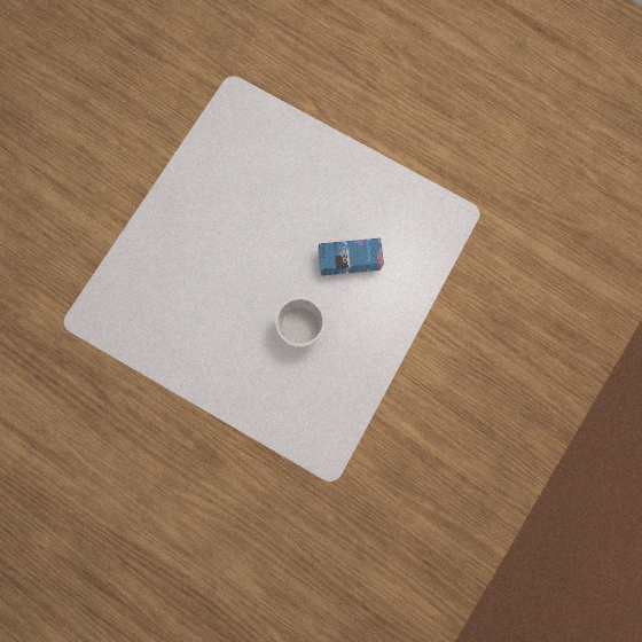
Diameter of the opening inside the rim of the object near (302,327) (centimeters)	5 centimetres
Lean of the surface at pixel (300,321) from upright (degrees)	90°
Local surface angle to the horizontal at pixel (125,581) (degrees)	0°
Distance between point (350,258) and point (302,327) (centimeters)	9 centimetres
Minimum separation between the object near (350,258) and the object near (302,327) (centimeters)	4 centimetres
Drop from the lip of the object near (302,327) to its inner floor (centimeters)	4 centimetres
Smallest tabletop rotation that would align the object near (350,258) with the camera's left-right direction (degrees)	6°
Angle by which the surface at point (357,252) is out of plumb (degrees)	90°
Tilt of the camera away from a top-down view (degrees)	10°
